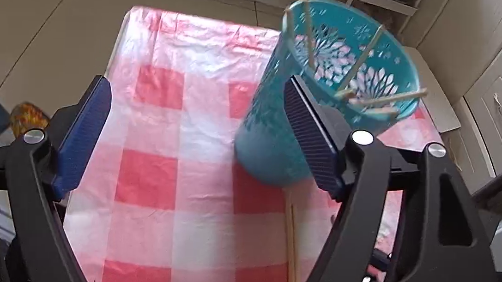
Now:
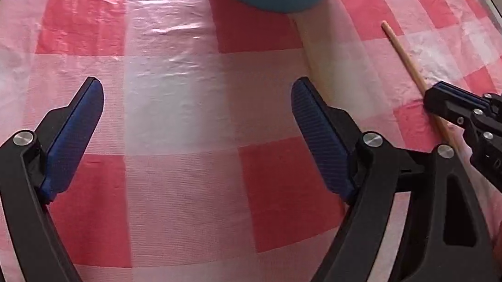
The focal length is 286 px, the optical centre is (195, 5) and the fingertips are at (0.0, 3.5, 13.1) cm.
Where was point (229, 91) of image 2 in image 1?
[236, 237]
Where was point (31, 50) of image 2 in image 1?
[111, 197]
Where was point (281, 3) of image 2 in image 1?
[279, 183]
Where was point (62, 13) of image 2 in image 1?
[132, 173]
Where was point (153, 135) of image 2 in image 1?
[188, 258]
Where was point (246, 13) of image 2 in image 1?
[254, 186]
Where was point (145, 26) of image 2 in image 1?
[189, 191]
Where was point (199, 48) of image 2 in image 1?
[221, 209]
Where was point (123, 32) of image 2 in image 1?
[174, 193]
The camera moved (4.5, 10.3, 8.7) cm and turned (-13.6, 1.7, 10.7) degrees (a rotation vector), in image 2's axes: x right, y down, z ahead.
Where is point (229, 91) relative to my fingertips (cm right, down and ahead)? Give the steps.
Same point in image 1: (236, 237)
Lens distortion: too large to triangulate
Depth by eye ≈ 15.0 cm
Right of the camera ≈ 1.9 cm
Down from the camera ≈ 4.7 cm
From the fingertips = (right, down, depth) − fingertips = (1.9, 4.7, 15.0) − (0.0, 3.5, 13.1) = (1.9, 1.2, 1.9) cm
Between the fingers? no
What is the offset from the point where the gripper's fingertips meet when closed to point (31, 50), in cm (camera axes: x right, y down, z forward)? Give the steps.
Same point in image 1: (111, 197)
Lens distortion: too large to triangulate
Depth by eye ≈ 14.7 cm
Right of the camera ≈ -9.7 cm
Down from the camera ≈ 2.6 cm
From the fingertips = (right, down, depth) − fingertips = (-9.7, 2.6, 14.7) − (0.0, 3.5, 13.1) = (-9.7, -0.9, 1.6) cm
Between the fingers? no
